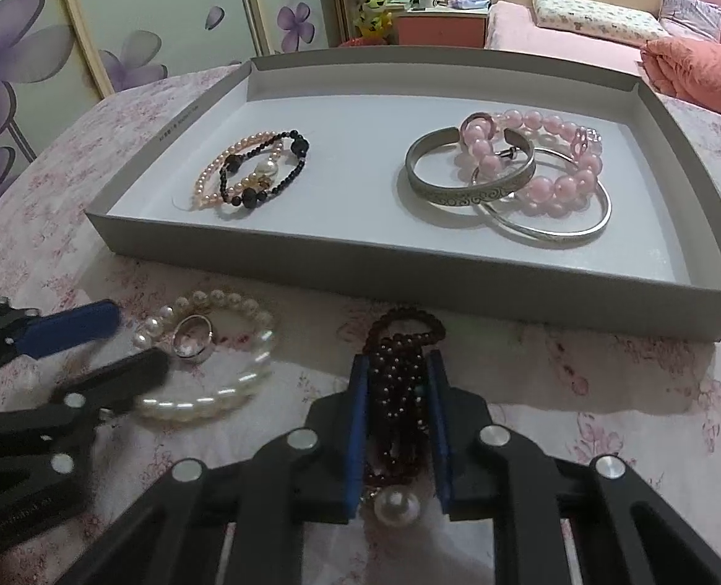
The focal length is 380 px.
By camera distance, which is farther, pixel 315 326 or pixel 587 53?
pixel 587 53

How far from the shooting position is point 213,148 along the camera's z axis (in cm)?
24.9

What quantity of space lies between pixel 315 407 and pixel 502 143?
172 millimetres

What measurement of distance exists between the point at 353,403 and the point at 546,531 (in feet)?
0.187

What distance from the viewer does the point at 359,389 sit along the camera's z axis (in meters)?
0.101

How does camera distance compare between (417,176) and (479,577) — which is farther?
(417,176)

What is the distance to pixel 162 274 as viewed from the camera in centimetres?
17.9

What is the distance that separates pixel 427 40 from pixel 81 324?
1939mm

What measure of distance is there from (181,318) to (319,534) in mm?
110

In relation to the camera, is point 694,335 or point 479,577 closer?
point 479,577

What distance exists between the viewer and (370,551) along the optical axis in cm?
9.5

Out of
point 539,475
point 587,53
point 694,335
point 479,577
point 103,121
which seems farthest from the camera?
point 587,53

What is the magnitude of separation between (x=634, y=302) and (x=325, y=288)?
114 mm

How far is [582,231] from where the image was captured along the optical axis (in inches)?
5.79

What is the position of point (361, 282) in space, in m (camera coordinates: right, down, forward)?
(0.000, -0.004, 0.139)

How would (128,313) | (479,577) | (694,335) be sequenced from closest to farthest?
(479,577) < (694,335) < (128,313)

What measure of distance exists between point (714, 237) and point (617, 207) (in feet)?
0.183

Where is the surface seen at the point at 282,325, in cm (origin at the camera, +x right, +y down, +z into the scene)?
(-3.1, 1.3, 14.9)

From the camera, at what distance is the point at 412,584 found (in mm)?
87

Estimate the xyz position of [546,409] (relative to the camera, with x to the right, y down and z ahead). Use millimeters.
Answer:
(61, 40, 112)

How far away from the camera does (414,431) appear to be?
0.364 ft

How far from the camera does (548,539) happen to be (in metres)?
0.048

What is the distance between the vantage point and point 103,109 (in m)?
0.428
